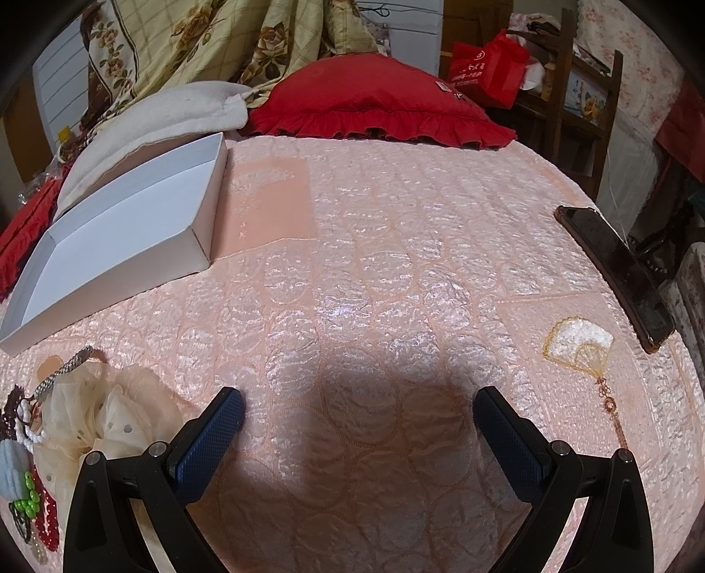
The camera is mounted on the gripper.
Please report the distance between the lens and the point at (390, 420). I need it in millimeters. Roughly is fine. Leave out the unit.
107

What depth does the camera see the point at (376, 371) at (millimeters)? Roughly is fine. Leave out the unit.
120

Camera-to-point at (531, 148) range (millimeters)? Roughly is fine. Leave out the unit.
656

Compute the depth difference, the point at (236, 165) minus the point at (186, 359). I need it in millimeters. Roughly is fine. Leave out the unit.
116

What's the 3D distance the point at (285, 327) to the point at (236, 165) (millimeters)? Roughly is fine. Leave out the unit.
215

